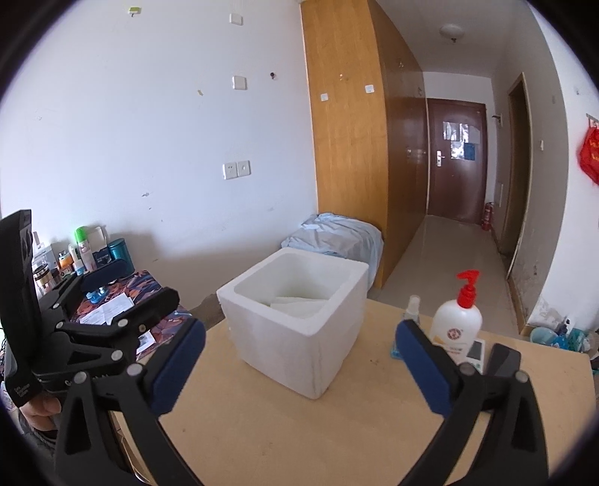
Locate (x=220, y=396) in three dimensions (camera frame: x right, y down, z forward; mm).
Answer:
(-136, 241, 321)

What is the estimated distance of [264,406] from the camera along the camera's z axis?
30.3cm

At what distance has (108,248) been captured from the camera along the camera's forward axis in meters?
0.67

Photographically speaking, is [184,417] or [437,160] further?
[437,160]

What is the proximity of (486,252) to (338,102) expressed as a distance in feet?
7.92

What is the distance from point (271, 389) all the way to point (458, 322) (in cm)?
31.1

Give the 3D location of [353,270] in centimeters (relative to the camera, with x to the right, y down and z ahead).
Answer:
(8.5, 2.4, 35.5)

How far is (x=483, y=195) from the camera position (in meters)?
2.77

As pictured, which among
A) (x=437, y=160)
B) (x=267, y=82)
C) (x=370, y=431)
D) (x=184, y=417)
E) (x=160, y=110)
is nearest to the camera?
(x=370, y=431)

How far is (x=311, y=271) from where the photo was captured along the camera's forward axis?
41.7cm

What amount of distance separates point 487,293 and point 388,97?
71.04 inches

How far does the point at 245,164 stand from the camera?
121.9 cm

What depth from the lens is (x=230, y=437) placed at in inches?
9.78

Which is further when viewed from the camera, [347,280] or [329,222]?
[329,222]

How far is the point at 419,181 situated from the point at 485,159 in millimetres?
1533

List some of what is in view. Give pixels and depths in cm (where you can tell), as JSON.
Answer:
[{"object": "flat devices", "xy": [502, 359]}, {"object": "small spray", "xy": [413, 307], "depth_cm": 32.4}]

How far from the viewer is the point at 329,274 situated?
396 mm

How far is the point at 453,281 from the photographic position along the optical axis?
175.3 cm
